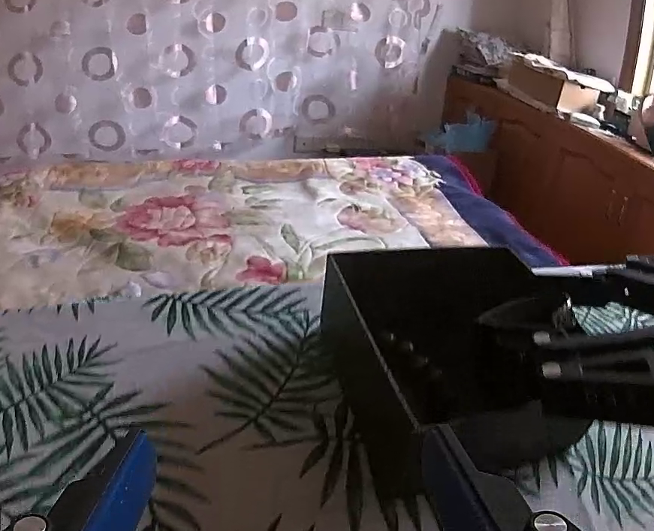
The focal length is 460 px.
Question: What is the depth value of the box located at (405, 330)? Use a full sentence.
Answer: The range from the camera to the box located at (405, 330) is 11.3 inches.

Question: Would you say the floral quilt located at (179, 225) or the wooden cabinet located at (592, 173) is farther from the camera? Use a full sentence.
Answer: Comparing the floral quilt located at (179, 225) with the wooden cabinet located at (592, 173), the object at greater depth is the wooden cabinet.

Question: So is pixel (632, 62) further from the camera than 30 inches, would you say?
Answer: yes

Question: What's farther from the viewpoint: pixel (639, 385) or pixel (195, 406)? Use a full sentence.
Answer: Looking at pixel (639, 385) and pixel (195, 406), the one further back is pixel (195, 406).

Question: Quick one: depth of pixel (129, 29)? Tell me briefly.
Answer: Looking through the camera, pixel (129, 29) is about 61.9 inches away.

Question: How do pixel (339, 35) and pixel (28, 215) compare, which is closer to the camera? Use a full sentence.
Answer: Comparing pixel (339, 35) and pixel (28, 215), the smaller distance from the camera belongs to pixel (28, 215).

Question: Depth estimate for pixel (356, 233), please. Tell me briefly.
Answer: In camera coordinates, pixel (356, 233) has a depth of 40.6 inches.

